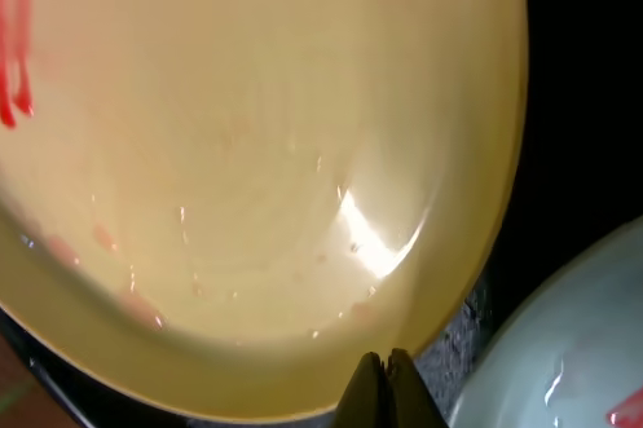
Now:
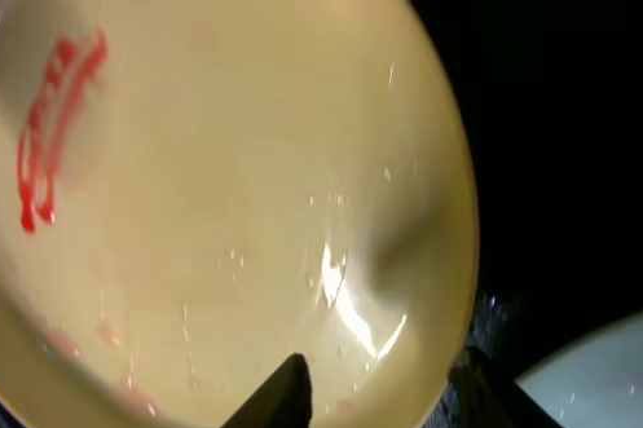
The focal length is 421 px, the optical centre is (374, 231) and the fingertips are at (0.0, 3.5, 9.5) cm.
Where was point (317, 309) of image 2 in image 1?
[327, 197]
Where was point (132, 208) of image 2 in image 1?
[116, 85]
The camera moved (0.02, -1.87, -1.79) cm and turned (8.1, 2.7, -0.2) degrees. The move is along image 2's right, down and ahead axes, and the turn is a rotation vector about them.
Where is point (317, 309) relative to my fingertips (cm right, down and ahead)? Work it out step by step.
Same point in image 1: (327, 197)
Lens distortion: small
Without the rotation = (327, 197) rotated by (-8.1, -2.7, 0.2) degrees = (307, 256)
Disparity in y = 256 - 309 = -53 px
Pixels from centre = 256 - 231 = 25 px
Depth = (focal length × move down - pixels from centre × move ahead) / disparity = (421 × (-1.87) - 25 × (-1.79)) / (-53) = (-787.27 - (-44.75)) / (-53) = -742.52 / (-53) = 14.0 cm
Right of the camera = (x - centre x) × depth / focal length = (317 - 374) × 14.0 / 421 = -1.9 cm
Down from the camera = (y - centre y) × depth / focal length = (309 - 231) × 14.0 / 421 = 2.6 cm
Offset = (right, down, depth) - fingertips = (-1.9, 2.6, 14.0) - (0.0, 3.5, 9.5) = (-1.9, -0.9, 4.5) cm
Between the fingers? no
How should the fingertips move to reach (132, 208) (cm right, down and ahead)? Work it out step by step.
Same point in image 1: (116, 85)
Lens distortion: small
Without the rotation = (116, 85) rotated by (-8.1, -2.7, 0.2) degrees = (99, 145)
Disparity in y = 145 - 208 = -63 px
Pixels from centre = 145 - 231 = -86 px
Depth = (focal length × move down - pixels from centre × move ahead) / disparity = (421 × (-1.87) - (-86) × (-1.79)) / (-63) = (-787.27 - 153.94) / (-63) = -941.21 / (-63) = 14.9 cm
Right of the camera = (x - centre x) × depth / focal length = (132 - 374) × 14.9 / 421 = -8.6 cm
Down from the camera = (y - centre y) × depth / focal length = (208 - 231) × 14.9 / 421 = -0.8 cm
Offset = (right, down, depth) - fingertips = (-8.6, -0.8, 14.9) - (0.0, 3.5, 9.5) = (-8.6, -4.3, 5.4) cm
Between the fingers? no
